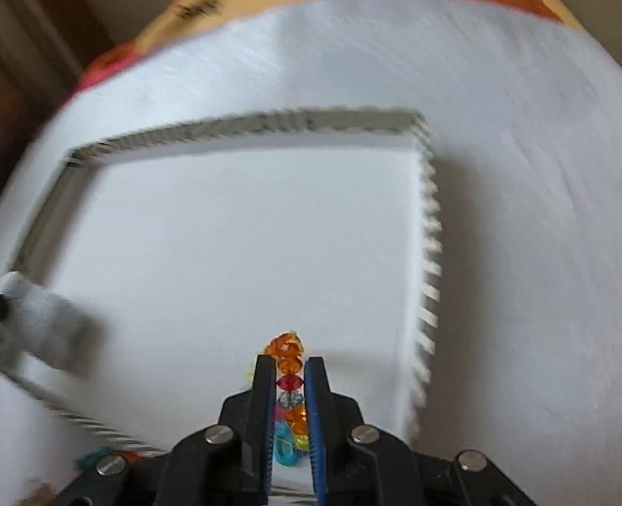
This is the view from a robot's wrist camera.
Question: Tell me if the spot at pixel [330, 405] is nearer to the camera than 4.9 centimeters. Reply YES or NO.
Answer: NO

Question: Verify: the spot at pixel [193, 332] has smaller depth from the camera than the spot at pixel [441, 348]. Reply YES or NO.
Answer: NO

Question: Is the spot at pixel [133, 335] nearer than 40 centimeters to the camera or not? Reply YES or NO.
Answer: YES

